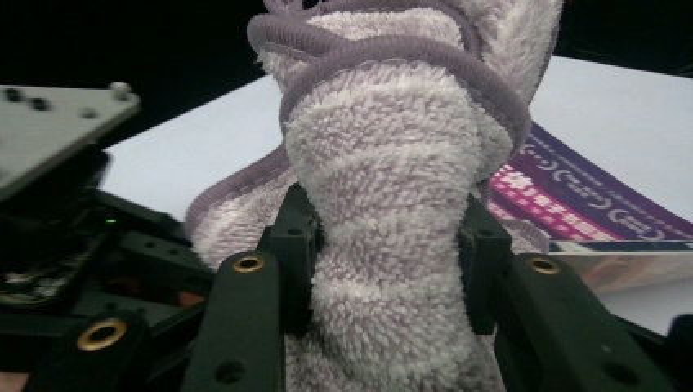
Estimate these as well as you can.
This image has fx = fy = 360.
Q: Estimate depth: the cloth at (393, 164). Report lengths in inches. Leave out the unit.
A: 3.0
Q: How far into the scene is the spot at pixel (656, 188), counting from the camera (inches)? Leave out the unit.
A: 9.7
Q: I want to know how far the spot at pixel (283, 221) is from the camera. Report lengths in inches. Leave out the unit.
A: 3.2
Q: Work out how far the book at (572, 203) is from the camera's viewpoint. Report lengths in inches. Leave out the unit.
A: 9.2
Q: Would you say the spot at pixel (280, 286) or the spot at pixel (417, 23) is farther from the camera?
A: spot at pixel (417, 23)
Q: How far does the camera sit from the spot at pixel (504, 26) (inches)? Leave out the unit.
A: 3.6
